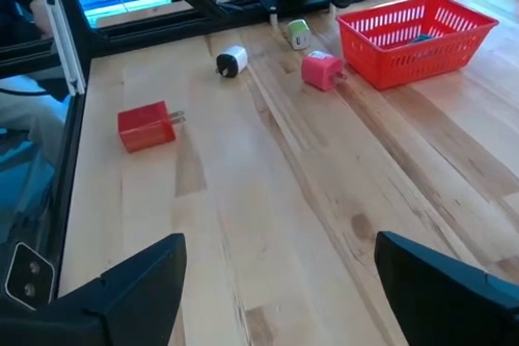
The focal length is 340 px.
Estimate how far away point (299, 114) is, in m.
0.391
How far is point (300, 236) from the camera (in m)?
0.278
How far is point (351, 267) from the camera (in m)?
0.255
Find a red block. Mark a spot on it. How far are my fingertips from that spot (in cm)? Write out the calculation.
Where the fingertips would meet: at (288, 244), depth ≈ 10.9 cm
Red block: at (146, 126), depth ≈ 36.1 cm
Forward = object depth - fingertip depth = 36.1 - 10.9 = 25.2 cm
Right of the fingertips ≈ -12.8 cm
Down from the fingertips ≈ -8.4 cm
Distance = √(forward² + right² + down²) = √(25.2² + (-12.8)² + (-8.4)²) = 29.5 cm
